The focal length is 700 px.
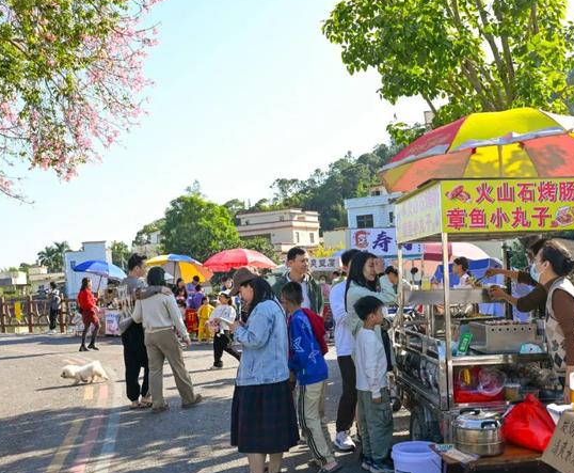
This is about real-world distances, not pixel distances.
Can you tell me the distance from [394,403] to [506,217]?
137 inches

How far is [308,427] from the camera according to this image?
5.80 m

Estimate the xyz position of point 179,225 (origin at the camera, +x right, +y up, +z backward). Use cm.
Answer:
(-1204, 119, -7818)

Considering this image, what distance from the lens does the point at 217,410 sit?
9234mm

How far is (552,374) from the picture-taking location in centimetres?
566

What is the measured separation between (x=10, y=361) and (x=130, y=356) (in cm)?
878

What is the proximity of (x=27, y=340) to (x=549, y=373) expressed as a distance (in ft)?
70.0

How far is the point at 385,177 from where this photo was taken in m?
8.20

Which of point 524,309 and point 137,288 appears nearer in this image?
point 524,309

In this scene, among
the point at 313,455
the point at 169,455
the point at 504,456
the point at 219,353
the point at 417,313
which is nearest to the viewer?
the point at 504,456

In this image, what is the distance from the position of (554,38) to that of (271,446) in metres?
8.51

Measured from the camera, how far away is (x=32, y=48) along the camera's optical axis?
9.82m

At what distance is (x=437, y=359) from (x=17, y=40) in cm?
755

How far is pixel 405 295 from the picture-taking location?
759cm

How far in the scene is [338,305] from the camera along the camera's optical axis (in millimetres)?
6952

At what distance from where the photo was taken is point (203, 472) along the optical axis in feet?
21.0

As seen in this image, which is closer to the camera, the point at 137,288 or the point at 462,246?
the point at 137,288

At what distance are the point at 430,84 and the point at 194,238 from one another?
67.0m

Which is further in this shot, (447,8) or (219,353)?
(219,353)

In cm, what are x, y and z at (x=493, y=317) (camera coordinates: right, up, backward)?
(234, -92, -788)

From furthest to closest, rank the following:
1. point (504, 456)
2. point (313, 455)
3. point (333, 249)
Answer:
point (333, 249) > point (313, 455) > point (504, 456)

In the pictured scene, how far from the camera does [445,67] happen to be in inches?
403

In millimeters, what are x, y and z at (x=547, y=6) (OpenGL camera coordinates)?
(4164, 3659, -11165)
